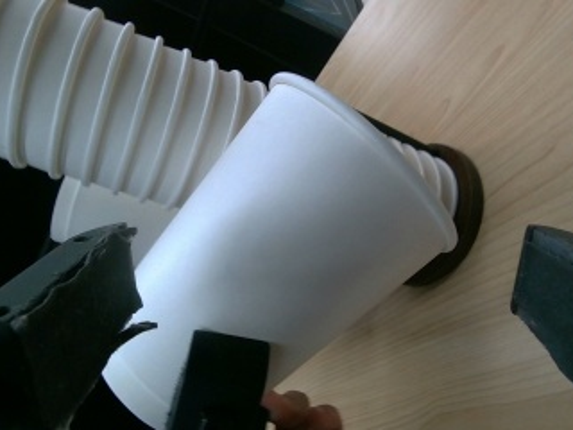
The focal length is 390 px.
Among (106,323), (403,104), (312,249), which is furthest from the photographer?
(403,104)

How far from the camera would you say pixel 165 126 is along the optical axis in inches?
7.07

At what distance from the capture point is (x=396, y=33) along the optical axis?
1.308 ft

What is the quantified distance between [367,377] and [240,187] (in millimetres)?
248

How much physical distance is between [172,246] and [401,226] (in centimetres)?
7.6

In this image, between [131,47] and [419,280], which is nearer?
[131,47]

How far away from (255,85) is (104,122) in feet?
0.263

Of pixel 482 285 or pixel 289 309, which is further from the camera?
pixel 482 285

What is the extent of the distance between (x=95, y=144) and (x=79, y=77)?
0.093 feet

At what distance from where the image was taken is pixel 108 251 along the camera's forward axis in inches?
2.91

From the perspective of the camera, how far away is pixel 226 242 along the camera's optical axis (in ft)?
0.392

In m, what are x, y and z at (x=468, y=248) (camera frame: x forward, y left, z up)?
(0.248, -0.117, -0.021)

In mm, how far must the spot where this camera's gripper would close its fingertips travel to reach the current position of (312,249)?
5

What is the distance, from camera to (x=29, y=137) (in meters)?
0.171

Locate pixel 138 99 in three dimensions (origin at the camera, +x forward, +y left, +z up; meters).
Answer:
(0.174, 0.066, 0.052)

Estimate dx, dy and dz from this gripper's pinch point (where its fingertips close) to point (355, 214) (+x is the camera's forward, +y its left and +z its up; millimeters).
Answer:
(0, -10, 7)

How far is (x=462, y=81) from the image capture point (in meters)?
0.292

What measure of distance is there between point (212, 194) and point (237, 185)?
12 millimetres

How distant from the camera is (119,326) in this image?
0.078 metres

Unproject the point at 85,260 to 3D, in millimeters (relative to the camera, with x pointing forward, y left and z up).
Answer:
(69, 36, -8)

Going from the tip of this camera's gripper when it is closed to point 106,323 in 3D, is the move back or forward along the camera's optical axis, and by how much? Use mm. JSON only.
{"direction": "back", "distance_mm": 38}

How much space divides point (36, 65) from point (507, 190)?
0.827 ft

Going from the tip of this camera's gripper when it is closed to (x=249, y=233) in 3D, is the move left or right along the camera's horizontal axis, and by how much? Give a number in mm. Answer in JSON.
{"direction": "left", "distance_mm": 21}

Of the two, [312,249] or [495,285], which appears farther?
[495,285]

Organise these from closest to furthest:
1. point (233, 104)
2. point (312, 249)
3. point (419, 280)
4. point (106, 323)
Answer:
point (106, 323) → point (312, 249) → point (233, 104) → point (419, 280)

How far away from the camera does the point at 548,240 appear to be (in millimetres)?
78

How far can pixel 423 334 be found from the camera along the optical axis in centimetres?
26.7
